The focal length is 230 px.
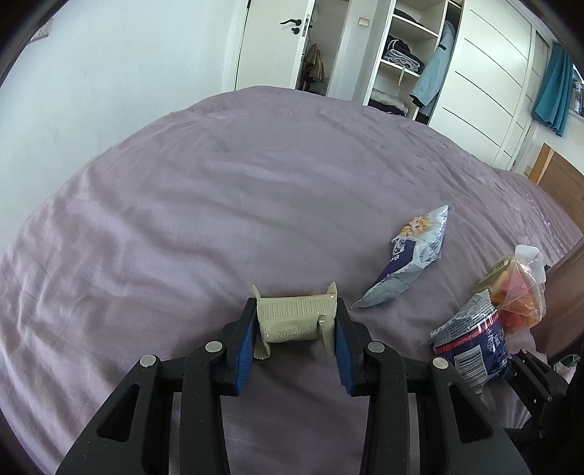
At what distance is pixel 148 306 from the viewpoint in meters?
0.103

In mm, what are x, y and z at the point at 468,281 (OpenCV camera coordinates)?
(168, 34, 164)

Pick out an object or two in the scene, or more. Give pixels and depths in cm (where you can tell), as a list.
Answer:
- small olive-green snack packet (292, 322): 9.3 cm
- wooden headboard (558, 183)
- blue bag (475, 344)
- purple bedspread (219, 201): 16.8 cm

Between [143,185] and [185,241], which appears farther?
[143,185]

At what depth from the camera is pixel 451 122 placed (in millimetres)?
1012

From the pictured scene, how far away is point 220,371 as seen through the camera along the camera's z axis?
0.065 meters

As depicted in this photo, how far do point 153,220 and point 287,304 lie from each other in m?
0.121

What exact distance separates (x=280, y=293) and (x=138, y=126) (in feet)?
3.993

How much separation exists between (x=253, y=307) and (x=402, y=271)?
8.0 centimetres

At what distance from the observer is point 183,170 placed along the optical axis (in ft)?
0.633

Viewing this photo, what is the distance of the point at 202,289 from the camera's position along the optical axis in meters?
0.117

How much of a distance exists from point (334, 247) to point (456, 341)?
0.106m

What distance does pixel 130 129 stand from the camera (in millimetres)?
772

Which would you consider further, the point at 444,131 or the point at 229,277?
the point at 444,131

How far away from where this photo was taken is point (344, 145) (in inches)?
12.40

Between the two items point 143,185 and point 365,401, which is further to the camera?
point 143,185

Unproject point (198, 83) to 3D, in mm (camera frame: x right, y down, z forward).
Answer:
(-667, -1146, 1167)

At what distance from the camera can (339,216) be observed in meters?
0.182
